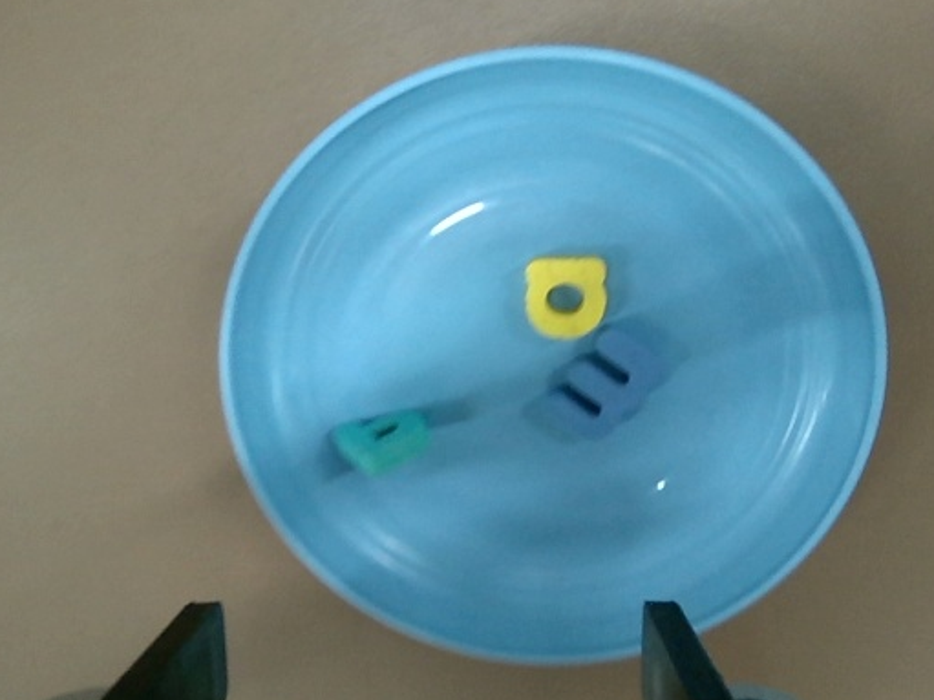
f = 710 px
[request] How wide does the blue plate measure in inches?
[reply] roughly 7.6 inches
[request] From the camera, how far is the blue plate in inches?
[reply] roughly 9.8 inches
